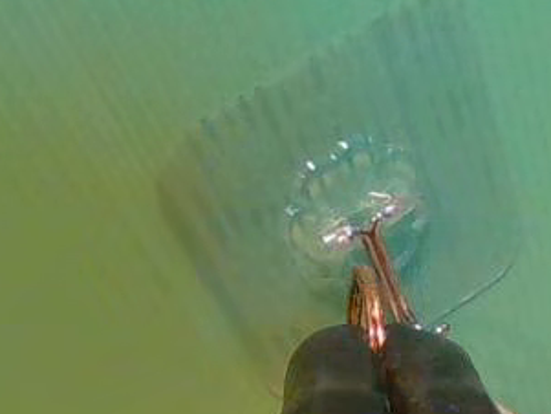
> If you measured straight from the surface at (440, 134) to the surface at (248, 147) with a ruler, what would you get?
3 centimetres.
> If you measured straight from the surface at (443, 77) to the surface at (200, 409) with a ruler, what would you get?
7 centimetres.
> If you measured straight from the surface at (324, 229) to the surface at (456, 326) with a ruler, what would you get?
4 centimetres.
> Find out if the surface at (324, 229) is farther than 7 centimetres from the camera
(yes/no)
Yes.
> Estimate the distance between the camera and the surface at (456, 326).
15 centimetres.
